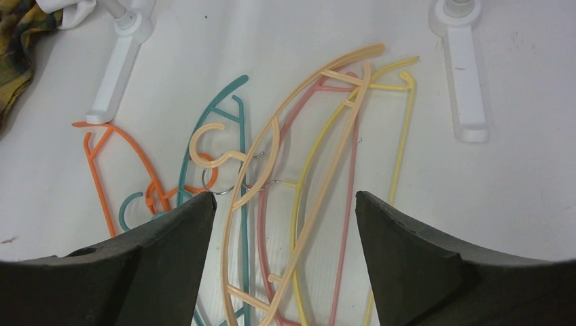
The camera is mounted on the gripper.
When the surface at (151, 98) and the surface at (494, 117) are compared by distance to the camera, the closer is the surface at (494, 117).
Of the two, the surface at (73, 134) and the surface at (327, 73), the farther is the surface at (73, 134).
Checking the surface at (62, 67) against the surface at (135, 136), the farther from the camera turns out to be the surface at (62, 67).
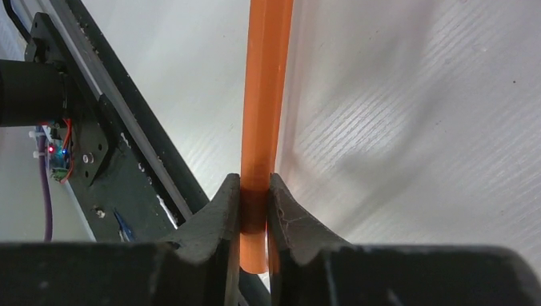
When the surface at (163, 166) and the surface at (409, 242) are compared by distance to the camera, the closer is the surface at (409, 242).
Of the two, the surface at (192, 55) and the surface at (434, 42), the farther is the surface at (192, 55).
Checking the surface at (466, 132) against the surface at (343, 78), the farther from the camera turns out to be the surface at (343, 78).
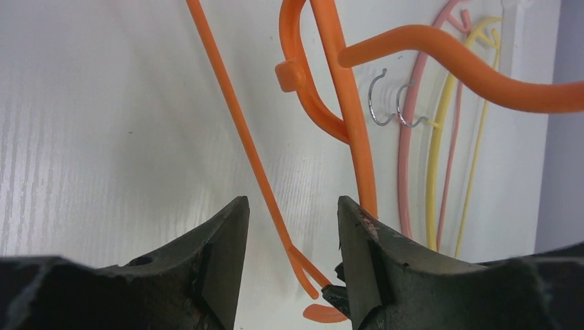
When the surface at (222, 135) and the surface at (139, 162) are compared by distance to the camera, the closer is the surface at (139, 162).
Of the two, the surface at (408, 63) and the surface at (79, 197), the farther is the surface at (408, 63).
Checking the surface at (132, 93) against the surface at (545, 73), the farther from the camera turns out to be the surface at (545, 73).
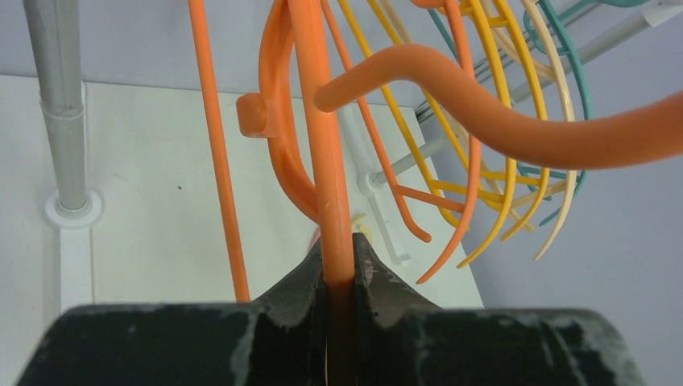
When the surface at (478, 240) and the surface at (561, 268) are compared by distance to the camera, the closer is the surface at (561, 268).
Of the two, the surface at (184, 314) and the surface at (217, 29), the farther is the surface at (217, 29).
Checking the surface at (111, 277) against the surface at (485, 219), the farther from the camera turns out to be the surface at (485, 219).
